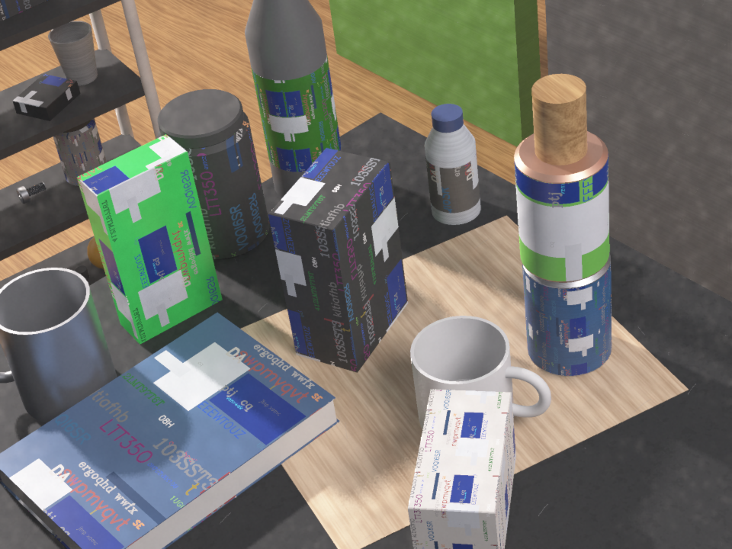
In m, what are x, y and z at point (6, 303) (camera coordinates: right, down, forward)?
(-0.318, 0.026, 1.306)

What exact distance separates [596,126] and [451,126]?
1.485 ft

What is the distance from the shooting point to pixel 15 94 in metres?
2.603

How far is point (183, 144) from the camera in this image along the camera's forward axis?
1380mm

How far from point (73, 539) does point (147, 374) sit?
0.188 m

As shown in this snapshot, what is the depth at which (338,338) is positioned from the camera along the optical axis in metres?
1.305

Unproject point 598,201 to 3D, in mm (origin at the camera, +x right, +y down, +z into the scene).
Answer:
(184, -58, 1171)

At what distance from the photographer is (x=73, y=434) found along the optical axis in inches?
49.70

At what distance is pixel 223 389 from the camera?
1.283 m

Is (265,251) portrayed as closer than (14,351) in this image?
No

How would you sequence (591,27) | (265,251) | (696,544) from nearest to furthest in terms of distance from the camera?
(696,544), (265,251), (591,27)

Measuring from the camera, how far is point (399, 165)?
155.7cm

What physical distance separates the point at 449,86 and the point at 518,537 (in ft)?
6.512

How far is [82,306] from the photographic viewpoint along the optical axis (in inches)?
49.90

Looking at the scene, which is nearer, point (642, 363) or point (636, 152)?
point (642, 363)

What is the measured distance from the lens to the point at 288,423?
1243 millimetres

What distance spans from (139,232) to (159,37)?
2.241 metres
